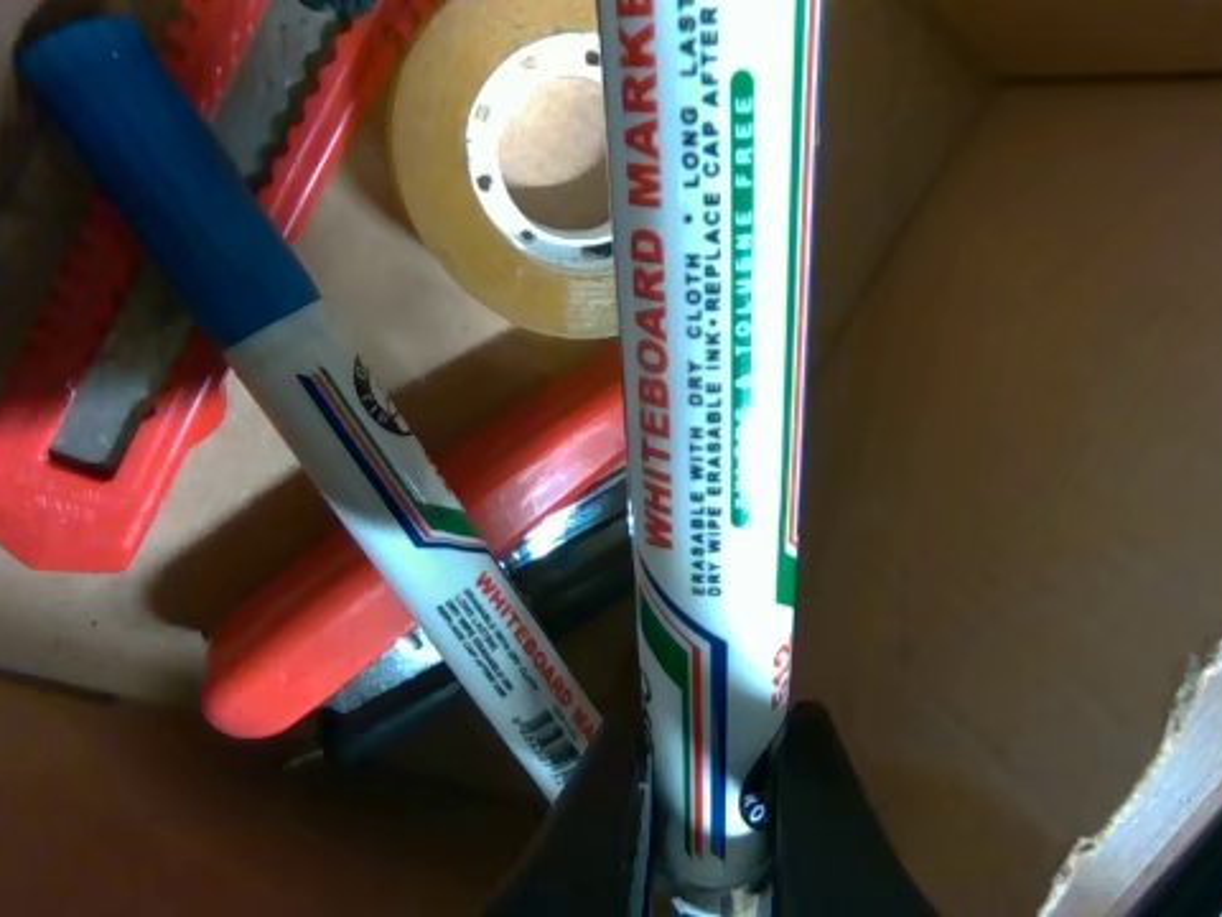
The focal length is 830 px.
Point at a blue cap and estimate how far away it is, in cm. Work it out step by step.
Location: (115, 103)
Edges: (120, 210), (216, 143)
Size in pixels = √((216 - 120)² + (210 - 143)²) = 117 px
True size ≈ 1.4 cm
Distance = focal length · true size / size in pixels = 830 · 1.4 / 117 = 9.9 cm
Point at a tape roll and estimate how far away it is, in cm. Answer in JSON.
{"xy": [500, 47], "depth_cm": 11.4}
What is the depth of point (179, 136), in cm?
10.0
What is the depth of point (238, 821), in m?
0.14
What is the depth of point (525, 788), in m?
0.18
